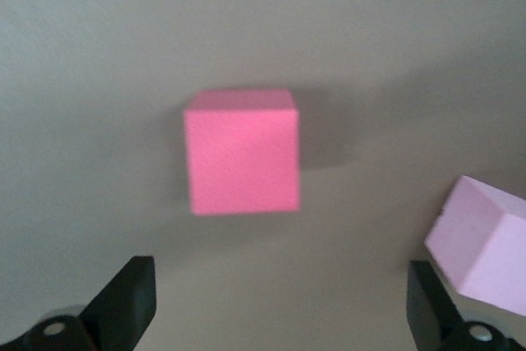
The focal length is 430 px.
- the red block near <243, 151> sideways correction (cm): 2.5 to the left
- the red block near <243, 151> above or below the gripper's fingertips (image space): above
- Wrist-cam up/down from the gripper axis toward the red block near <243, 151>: up
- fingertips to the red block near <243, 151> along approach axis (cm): 7.1
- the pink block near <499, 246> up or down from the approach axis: down
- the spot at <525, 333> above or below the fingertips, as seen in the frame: below
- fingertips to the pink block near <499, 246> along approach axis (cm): 9.6
